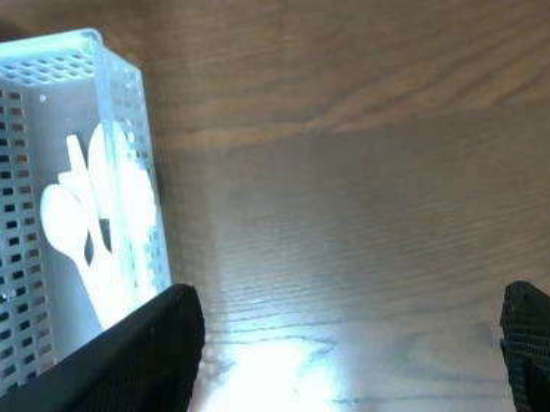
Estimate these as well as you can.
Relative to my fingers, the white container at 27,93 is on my left.
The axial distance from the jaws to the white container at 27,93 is 32 centimetres.
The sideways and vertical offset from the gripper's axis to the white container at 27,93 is 28 centimetres to the left and 6 centimetres down.
